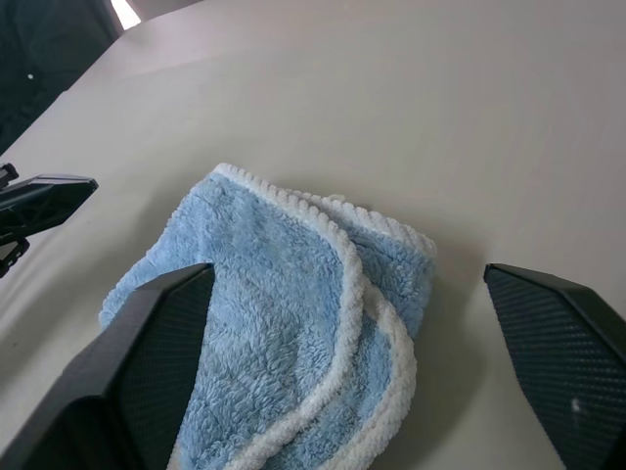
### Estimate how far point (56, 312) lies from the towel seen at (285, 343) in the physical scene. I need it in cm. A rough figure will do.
22 centimeters

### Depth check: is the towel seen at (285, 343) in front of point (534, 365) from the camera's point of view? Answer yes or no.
no

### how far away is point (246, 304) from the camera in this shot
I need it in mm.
155 millimeters

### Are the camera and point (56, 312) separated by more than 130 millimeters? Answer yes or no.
yes

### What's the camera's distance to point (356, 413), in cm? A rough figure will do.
12 centimeters

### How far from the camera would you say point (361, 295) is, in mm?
132 millimeters

